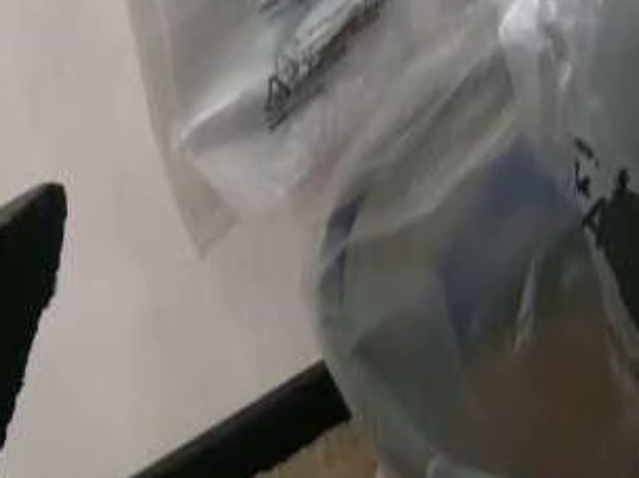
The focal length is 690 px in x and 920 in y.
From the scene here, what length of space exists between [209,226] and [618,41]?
22.0cm

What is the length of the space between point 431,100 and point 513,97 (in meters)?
0.03

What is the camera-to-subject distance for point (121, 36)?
41.6cm

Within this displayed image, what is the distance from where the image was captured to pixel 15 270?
10.1cm

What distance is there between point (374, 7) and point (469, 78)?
0.604ft

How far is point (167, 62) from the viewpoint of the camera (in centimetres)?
35.3

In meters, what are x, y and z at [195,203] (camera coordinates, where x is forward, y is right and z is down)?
(0.379, -0.070, -0.015)

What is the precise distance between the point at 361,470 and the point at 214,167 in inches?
9.82

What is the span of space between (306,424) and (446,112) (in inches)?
13.12

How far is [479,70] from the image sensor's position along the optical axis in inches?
10.51

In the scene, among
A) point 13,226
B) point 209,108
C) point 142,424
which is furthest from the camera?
point 142,424

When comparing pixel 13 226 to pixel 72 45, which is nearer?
pixel 13 226

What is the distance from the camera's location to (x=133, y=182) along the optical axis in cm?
45.0

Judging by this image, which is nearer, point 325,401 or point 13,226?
point 13,226

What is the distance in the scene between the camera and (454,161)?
27.0 centimetres

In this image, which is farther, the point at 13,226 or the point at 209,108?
the point at 209,108

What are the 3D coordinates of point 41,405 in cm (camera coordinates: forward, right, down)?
(47.7, -19.9, 8.9)

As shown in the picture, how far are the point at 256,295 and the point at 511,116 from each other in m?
0.28

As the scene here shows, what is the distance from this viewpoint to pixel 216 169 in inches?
15.08

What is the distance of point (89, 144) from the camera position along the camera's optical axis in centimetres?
43.1

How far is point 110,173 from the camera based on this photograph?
0.44 metres

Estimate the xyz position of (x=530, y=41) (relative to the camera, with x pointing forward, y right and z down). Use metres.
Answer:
(0.262, 0.080, -0.057)

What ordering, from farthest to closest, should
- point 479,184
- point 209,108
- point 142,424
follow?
point 142,424 > point 209,108 > point 479,184
